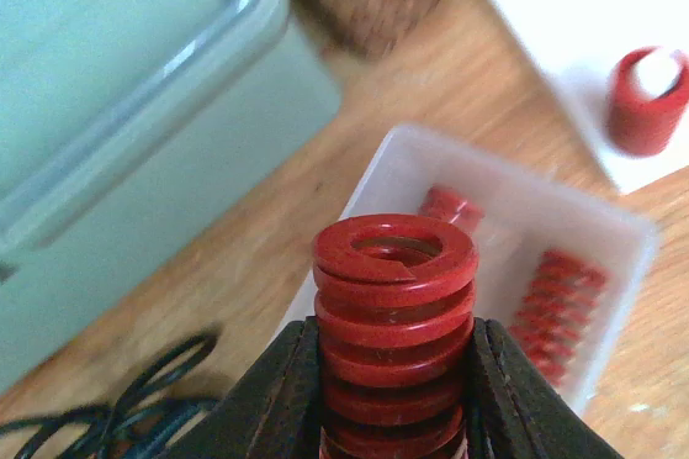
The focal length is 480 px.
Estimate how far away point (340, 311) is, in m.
0.08
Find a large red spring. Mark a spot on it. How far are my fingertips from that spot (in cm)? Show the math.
Where the fingertips would meet: pixel (395, 342), depth: about 9.5 cm
Large red spring: pixel (392, 273), depth: about 7.4 cm
Ahead = object depth - fingertip depth = 7.4 - 9.5 = -2.1 cm
Right of the fingertips: about -0.1 cm
Down from the fingertips: about -1.8 cm
Distance = sqrt(ahead^2 + right^2 + down^2) = sqrt((-2.1)^2 + (-0.1)^2 + (-1.8)^2) = 2.8 cm
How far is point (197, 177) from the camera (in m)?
0.26
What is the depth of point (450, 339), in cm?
7.9
